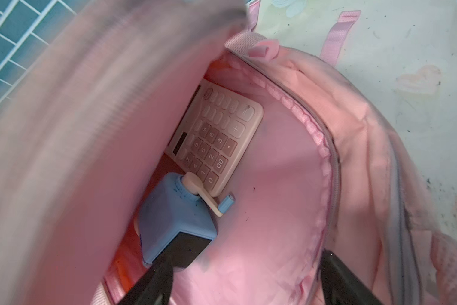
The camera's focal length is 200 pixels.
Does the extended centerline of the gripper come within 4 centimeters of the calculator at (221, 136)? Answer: yes
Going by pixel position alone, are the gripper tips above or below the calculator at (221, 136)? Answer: below
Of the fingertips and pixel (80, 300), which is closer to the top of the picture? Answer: the fingertips
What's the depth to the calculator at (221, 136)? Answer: 21.5 centimeters
